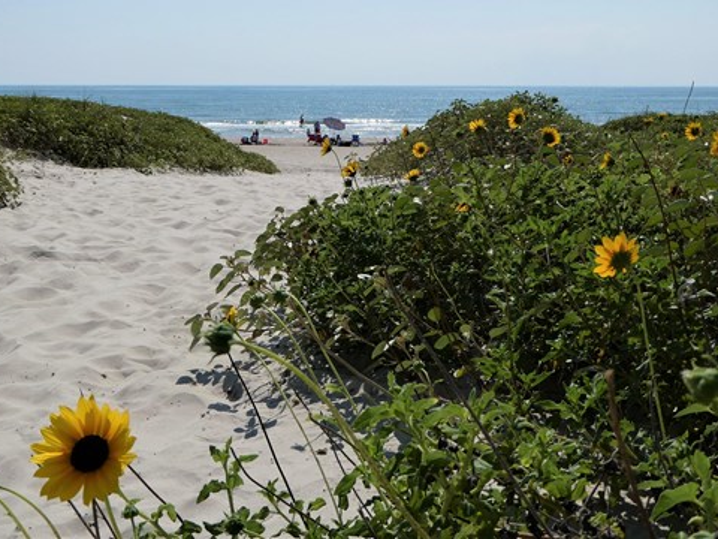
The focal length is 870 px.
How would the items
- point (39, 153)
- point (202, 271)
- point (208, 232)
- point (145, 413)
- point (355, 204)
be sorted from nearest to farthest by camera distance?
point (145, 413) < point (355, 204) < point (202, 271) < point (208, 232) < point (39, 153)

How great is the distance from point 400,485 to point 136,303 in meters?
3.45

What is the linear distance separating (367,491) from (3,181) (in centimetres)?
594

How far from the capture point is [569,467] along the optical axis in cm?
214

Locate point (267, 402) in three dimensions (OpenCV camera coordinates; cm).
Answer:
(-40, 57, 373)

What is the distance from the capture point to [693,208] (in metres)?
3.79

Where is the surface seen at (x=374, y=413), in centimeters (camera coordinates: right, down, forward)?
(3, 26, 159)

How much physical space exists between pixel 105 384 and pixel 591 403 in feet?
8.01

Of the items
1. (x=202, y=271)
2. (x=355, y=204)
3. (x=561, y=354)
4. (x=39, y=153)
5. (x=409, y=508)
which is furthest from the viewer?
(x=39, y=153)

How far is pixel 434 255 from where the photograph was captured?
13.0 ft

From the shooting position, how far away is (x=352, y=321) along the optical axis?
3.86 metres

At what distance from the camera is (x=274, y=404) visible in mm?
3670

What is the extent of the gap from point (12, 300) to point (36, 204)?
10.2ft

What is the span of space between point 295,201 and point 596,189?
19.0ft

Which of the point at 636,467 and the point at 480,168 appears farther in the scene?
the point at 480,168

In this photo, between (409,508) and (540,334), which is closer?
(409,508)

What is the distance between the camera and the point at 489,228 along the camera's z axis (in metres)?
3.78

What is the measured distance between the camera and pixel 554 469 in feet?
6.05

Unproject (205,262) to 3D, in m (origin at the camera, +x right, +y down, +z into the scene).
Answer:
(-1.06, -0.05, 5.94)

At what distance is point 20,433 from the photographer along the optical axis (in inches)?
129

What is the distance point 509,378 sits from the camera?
7.78ft

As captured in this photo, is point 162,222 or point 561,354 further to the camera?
point 162,222

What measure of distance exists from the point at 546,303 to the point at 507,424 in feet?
2.35
